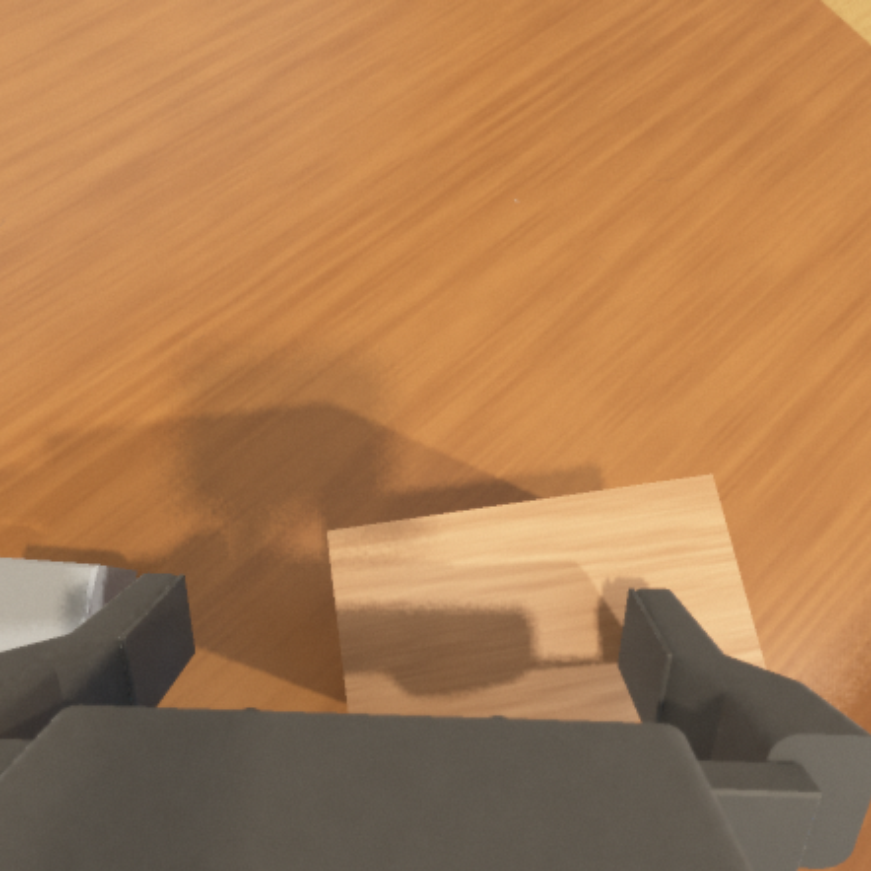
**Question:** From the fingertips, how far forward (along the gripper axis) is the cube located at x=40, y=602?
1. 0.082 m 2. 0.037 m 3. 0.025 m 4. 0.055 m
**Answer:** 2

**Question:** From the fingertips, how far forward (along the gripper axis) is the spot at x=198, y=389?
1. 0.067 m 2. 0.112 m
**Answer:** 2

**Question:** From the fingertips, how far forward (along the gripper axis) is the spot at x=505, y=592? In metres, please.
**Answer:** 0.007 m

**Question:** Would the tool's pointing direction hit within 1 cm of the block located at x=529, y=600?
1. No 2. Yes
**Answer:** 1

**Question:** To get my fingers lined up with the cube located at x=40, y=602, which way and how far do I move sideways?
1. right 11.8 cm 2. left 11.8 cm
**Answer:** 2

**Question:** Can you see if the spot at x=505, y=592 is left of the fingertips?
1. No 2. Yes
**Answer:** 1

